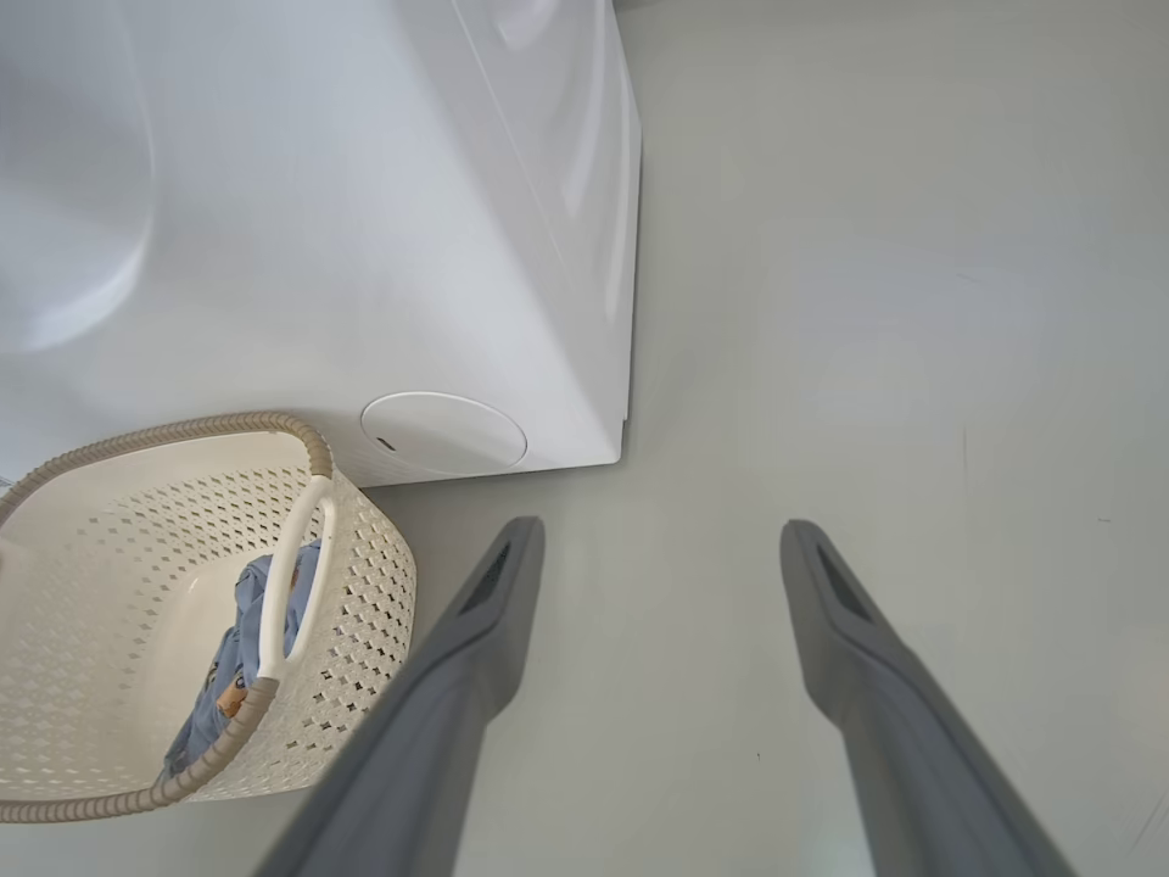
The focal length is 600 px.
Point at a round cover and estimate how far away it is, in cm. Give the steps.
Location: (441, 434)
Opposite edges: (360, 416), (525, 449)
Size in pixels = √((525 - 360)² + (449 - 416)²) = 168 px
Actual size ≈ 10.5 cm
Distance = focal length × actual size / size in pixels = 600 × 10.5 / 168 = 37.5 cm
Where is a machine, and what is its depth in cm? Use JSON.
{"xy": [352, 245], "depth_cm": 25.6}
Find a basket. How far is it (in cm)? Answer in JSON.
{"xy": [146, 442], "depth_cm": 38.3}
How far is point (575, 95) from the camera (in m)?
0.378
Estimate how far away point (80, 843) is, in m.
0.402
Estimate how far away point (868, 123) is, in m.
0.564
